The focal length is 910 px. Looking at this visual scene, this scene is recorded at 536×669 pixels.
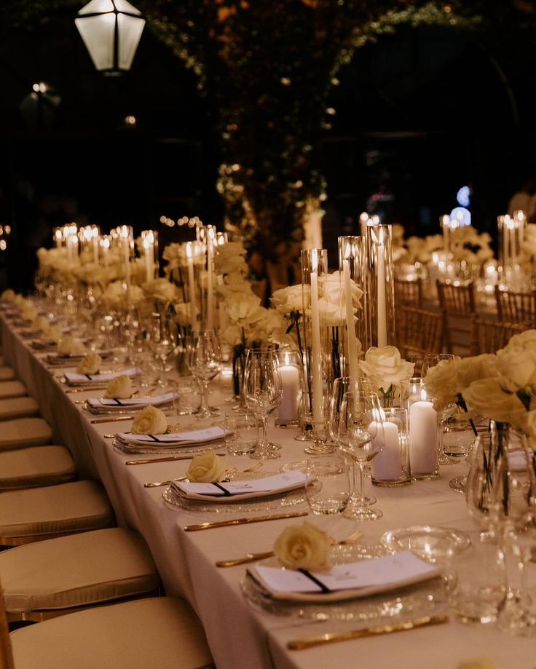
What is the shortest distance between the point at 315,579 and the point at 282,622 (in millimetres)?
104

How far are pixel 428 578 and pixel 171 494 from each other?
30.6 inches

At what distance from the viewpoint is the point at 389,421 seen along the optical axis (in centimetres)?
202

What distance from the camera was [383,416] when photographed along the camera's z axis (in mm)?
1881

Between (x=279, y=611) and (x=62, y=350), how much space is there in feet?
9.97

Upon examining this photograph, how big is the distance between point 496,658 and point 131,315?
9.86ft

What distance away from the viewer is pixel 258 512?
6.17ft

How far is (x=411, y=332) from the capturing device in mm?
5008

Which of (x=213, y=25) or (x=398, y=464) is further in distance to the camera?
(x=213, y=25)

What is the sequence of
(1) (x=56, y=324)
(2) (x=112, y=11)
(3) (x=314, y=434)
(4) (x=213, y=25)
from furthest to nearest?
1. (4) (x=213, y=25)
2. (1) (x=56, y=324)
3. (2) (x=112, y=11)
4. (3) (x=314, y=434)

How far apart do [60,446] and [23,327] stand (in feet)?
6.87

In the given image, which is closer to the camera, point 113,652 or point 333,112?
point 113,652

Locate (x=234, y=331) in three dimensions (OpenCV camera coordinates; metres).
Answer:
(-0.11, -0.01, 2.85)

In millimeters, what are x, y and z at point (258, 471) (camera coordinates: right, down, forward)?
(-22, 327, 2176)

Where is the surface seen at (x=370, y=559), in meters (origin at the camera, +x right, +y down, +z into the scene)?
(0.17, 0.38, 1.53)

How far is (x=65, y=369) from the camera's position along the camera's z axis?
4.04 metres

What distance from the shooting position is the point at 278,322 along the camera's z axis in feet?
9.05

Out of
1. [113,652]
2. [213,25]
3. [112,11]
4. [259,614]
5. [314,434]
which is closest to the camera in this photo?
[259,614]

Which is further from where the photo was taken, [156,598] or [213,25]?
[213,25]

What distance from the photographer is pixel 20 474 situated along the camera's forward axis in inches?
133

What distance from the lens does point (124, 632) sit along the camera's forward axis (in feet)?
6.53

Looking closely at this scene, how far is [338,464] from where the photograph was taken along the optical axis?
2.17 meters

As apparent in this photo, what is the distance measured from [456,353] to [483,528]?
4725mm
